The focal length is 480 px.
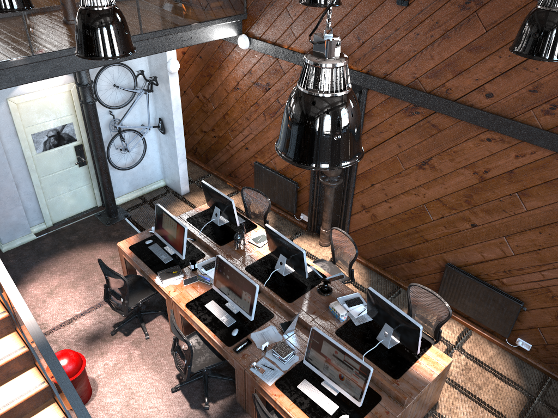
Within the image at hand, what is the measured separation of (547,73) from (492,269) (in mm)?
2417

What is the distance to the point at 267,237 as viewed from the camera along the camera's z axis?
6.21 meters

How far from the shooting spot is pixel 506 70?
4.89 m

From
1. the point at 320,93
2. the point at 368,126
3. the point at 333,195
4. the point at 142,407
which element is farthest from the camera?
the point at 333,195

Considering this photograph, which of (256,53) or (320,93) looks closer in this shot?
(320,93)

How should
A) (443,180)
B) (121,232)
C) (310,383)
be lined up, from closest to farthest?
(310,383) → (443,180) → (121,232)

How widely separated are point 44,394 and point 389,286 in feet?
15.4

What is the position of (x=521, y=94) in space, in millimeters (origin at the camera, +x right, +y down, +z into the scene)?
(2446, -1150, 4870)

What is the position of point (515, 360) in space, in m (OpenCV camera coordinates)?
(2.96, 1.90, 6.04)

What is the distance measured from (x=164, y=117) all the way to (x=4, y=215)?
2.92 metres

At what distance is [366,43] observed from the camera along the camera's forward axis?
593 cm

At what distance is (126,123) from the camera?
811 centimetres

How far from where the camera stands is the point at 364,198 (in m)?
6.97

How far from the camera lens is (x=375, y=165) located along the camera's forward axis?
21.6 ft

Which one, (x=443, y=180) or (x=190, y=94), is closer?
(x=443, y=180)

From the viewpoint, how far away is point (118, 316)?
6471 mm

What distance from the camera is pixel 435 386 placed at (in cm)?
510

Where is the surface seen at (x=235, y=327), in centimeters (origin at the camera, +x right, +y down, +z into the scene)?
(-48, 133, 540)

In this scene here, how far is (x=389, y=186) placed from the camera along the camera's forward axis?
6562mm

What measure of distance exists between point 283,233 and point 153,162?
280 cm

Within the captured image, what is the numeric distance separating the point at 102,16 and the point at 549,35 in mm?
3205

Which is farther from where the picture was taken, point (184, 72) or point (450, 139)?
point (184, 72)

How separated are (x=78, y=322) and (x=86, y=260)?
4.12 ft
